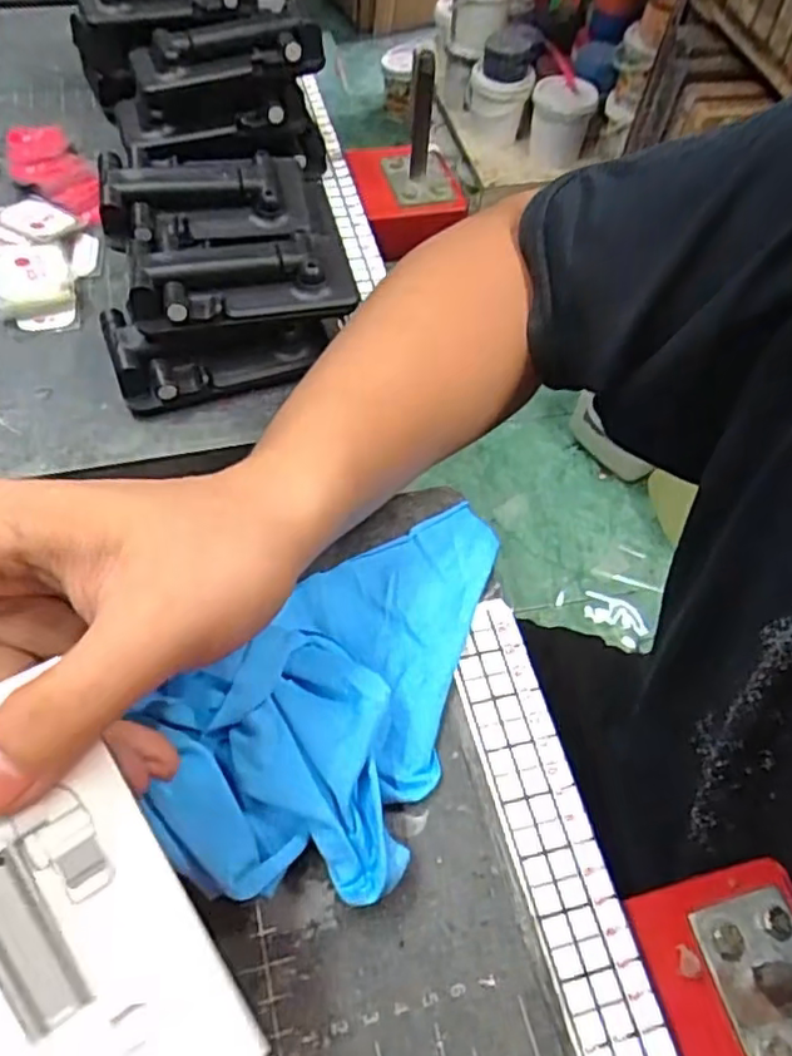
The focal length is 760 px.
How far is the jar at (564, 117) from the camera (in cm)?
155.4
